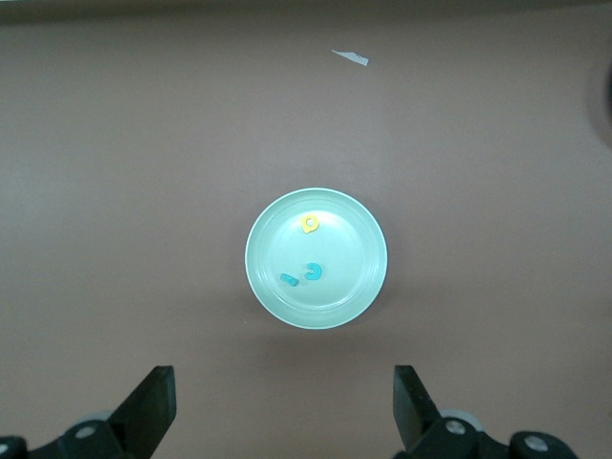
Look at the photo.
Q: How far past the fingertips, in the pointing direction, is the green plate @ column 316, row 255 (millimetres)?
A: 372 millimetres
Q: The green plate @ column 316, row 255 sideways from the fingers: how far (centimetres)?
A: Right by 2.0 centimetres
